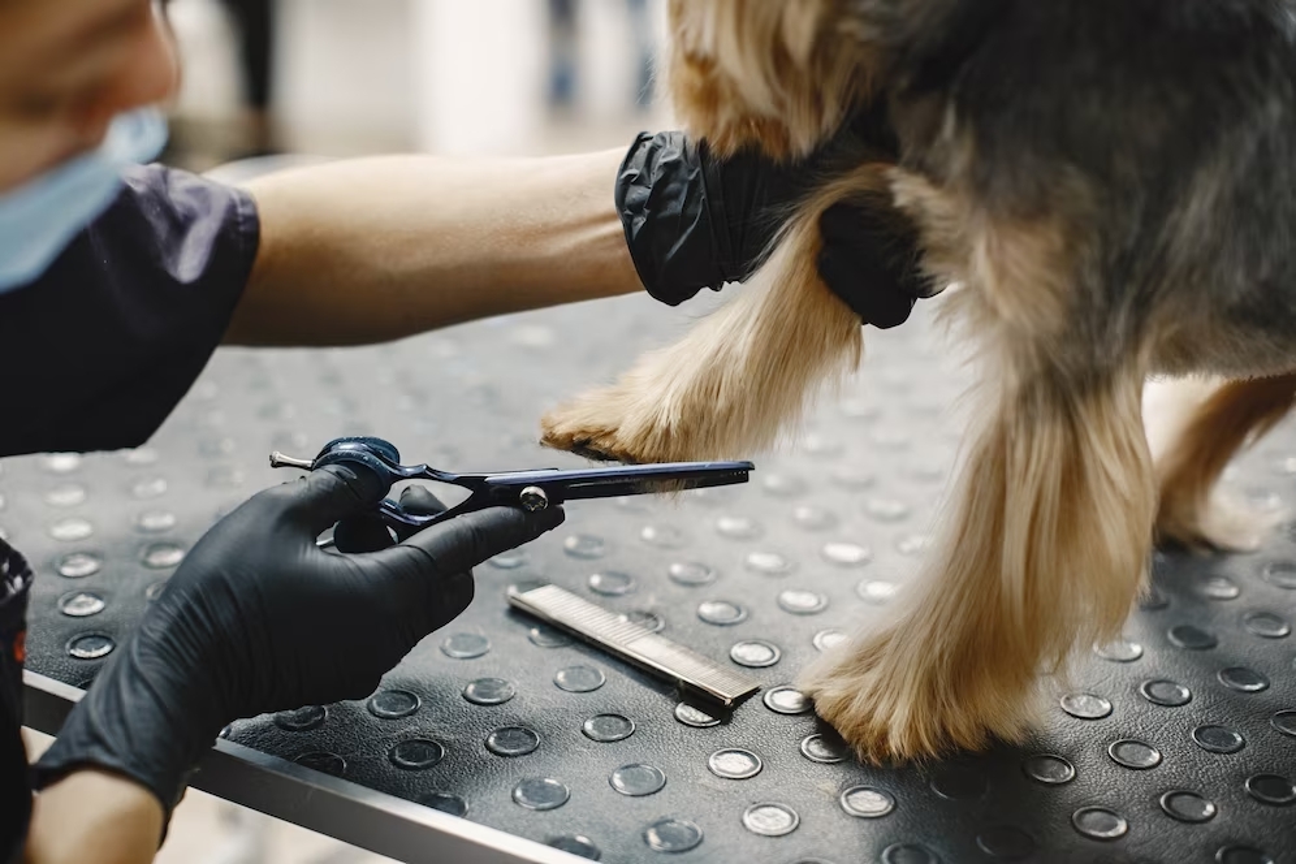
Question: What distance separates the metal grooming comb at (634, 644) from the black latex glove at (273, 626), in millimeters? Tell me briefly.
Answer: Roughly 152 mm.

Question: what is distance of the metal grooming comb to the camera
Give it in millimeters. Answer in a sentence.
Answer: It's 715 mm away.

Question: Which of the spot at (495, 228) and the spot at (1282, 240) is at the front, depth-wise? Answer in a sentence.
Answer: Pretty sure it's the spot at (1282, 240).

